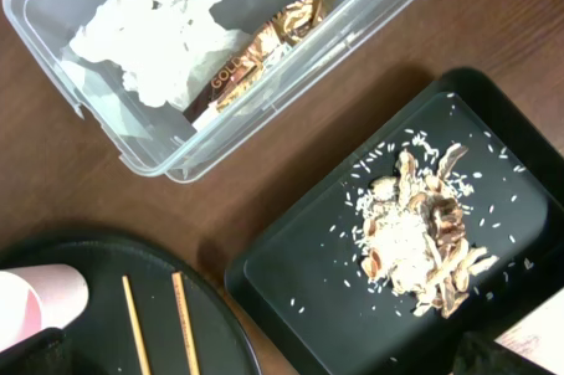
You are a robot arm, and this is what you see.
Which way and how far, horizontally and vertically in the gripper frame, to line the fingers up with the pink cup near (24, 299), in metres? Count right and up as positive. -0.206, -0.149
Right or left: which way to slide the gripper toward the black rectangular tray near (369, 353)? right
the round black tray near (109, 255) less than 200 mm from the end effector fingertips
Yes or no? No.
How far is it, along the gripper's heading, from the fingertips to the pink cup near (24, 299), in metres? 0.208
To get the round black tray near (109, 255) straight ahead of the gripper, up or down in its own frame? down
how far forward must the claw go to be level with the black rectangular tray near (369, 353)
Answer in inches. 8.2
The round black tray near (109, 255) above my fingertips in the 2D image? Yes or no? Yes.
